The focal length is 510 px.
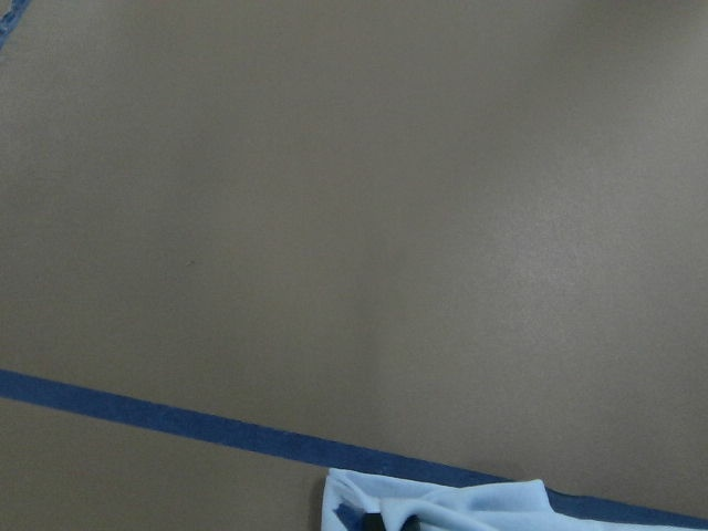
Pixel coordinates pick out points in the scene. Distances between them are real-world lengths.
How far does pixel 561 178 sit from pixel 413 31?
11.8 cm

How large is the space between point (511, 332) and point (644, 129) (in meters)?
0.15

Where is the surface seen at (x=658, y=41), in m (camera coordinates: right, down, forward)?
(0.182, -0.136, 0.306)

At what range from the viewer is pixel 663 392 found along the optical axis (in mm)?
224

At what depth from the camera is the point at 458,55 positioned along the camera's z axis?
28.8 centimetres

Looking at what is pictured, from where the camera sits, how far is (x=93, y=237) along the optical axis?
0.23 m

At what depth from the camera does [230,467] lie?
19.9 cm

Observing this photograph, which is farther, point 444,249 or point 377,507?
point 444,249

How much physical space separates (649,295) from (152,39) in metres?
0.28

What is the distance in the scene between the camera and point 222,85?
0.877 feet

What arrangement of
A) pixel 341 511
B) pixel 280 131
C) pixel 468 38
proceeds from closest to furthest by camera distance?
pixel 341 511 → pixel 280 131 → pixel 468 38

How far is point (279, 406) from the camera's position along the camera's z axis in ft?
0.69

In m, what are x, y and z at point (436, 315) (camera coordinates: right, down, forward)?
(0.036, 0.021, 0.229)

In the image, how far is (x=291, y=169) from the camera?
0.25 meters

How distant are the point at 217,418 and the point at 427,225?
0.13 m

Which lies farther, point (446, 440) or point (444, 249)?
point (444, 249)

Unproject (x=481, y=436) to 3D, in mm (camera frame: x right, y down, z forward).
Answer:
(52, 69, 211)

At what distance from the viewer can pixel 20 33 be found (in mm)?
268

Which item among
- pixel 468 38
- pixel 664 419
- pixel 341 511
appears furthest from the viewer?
pixel 468 38

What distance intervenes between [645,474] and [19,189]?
0.30 metres

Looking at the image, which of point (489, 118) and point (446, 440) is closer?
point (446, 440)

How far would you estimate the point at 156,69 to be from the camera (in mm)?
267

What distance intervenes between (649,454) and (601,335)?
52mm
